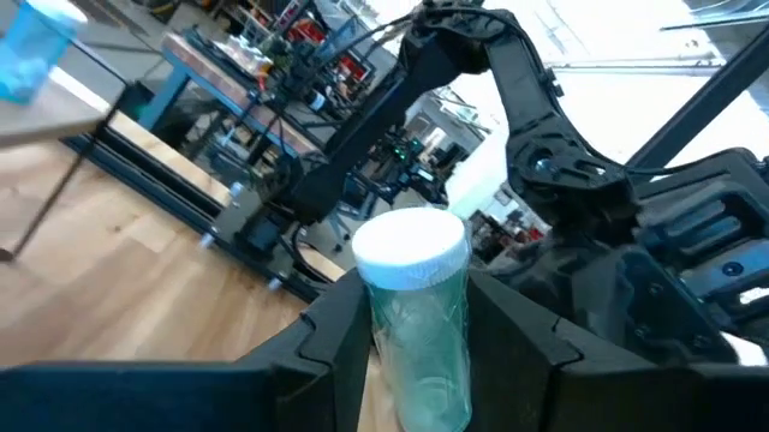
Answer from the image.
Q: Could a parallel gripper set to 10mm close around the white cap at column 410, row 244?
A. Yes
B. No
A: B.
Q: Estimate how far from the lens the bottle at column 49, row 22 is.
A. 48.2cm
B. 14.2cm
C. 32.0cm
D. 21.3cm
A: D.
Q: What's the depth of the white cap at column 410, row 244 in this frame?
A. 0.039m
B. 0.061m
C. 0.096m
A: C.
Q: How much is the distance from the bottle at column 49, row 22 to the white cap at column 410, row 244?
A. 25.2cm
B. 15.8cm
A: A.
